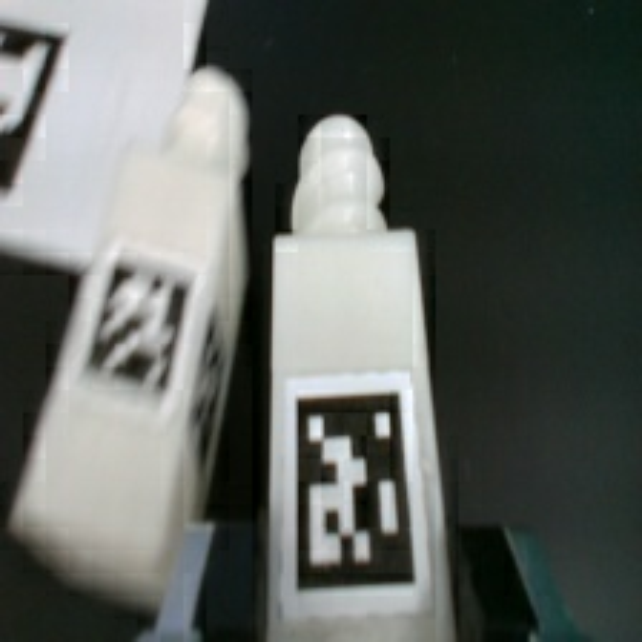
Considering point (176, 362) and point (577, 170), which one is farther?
point (577, 170)

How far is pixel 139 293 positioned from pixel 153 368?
0.012m

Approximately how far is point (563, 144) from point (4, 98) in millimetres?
203

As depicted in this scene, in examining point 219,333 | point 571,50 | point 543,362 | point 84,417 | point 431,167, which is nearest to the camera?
point 84,417

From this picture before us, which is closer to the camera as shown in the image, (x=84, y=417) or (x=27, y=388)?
(x=84, y=417)

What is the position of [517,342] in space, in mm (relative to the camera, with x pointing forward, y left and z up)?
(144, -61, -5)

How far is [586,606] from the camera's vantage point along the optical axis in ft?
0.401

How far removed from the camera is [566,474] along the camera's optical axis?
5.22 inches

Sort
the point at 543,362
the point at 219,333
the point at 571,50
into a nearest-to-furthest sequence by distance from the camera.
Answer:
1. the point at 219,333
2. the point at 543,362
3. the point at 571,50

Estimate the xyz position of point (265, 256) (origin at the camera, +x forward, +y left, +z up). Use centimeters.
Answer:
(14.8, 2.0, 1.1)

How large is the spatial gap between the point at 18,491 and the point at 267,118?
101 millimetres

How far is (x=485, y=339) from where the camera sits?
0.144 m

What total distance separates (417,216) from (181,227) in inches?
3.15

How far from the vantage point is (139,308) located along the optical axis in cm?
10.7

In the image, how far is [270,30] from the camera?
0.587 ft

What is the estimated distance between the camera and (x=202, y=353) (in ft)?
0.356

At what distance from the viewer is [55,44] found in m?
0.170

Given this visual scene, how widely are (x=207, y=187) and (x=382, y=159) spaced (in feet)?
0.228

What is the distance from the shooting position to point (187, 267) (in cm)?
11.1

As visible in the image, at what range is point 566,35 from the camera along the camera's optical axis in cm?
18.6

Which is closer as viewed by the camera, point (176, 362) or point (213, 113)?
point (176, 362)

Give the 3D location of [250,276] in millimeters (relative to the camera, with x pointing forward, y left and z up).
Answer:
(146, 24, 7)
